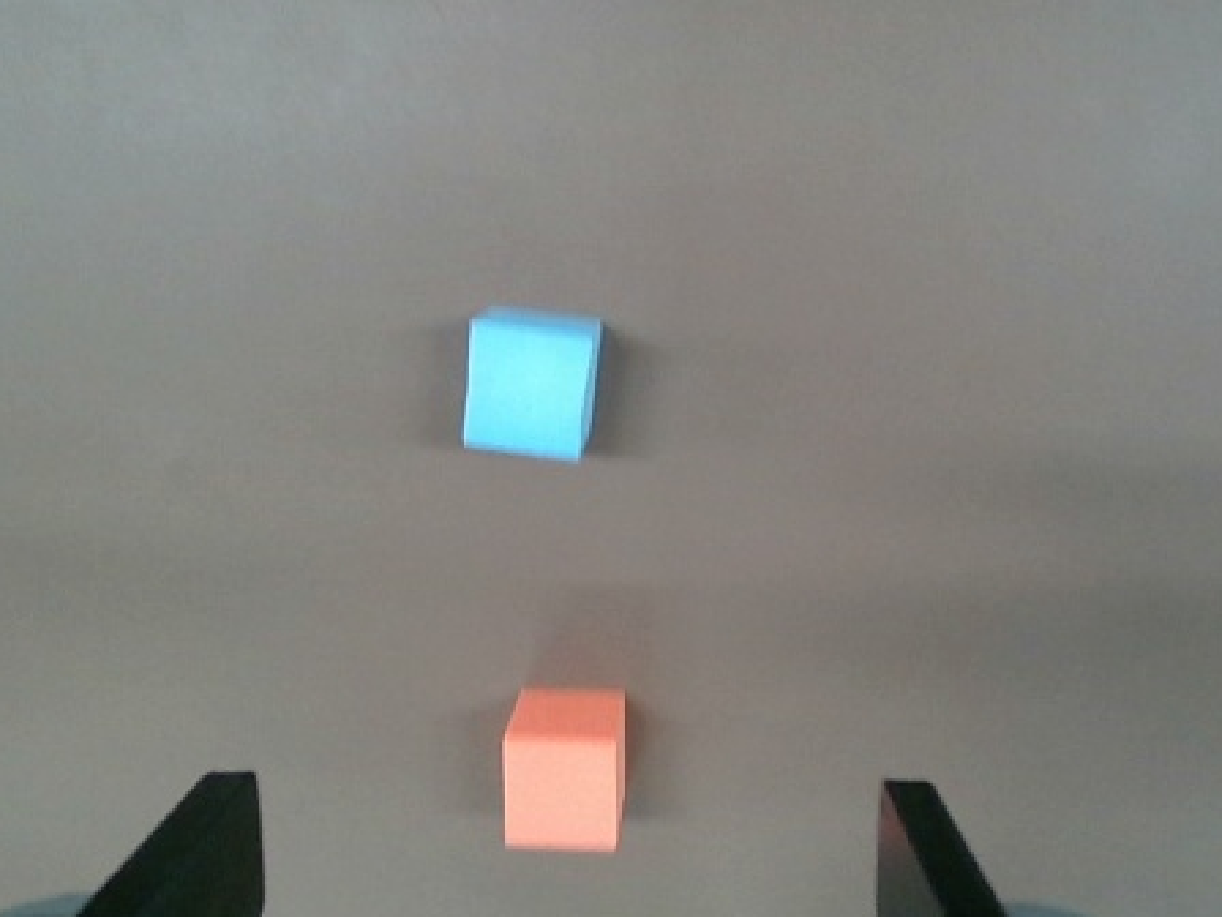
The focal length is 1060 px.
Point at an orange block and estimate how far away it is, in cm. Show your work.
Pixel: (568, 730)
Endpoints: (563, 689), (563, 850)
Size in pixels = 850 - 689 = 161 px
Real size ≈ 8.6 cm
Depth = focal length × real size / size in pixels = 1060 × 8.6 / 161 = 56.6 cm
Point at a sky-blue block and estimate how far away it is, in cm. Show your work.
Pixel: (530, 358)
Endpoints: (471, 377), (593, 390)
Size in pixels = √((593 - 471)² + (390 - 377)²) = 123 px
Real size ≈ 5.9 cm
Depth = focal length × real size / size in pixels = 1060 × 5.9 / 123 = 50.8 cm
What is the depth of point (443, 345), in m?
0.570
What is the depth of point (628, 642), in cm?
60.1
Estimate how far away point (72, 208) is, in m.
0.562
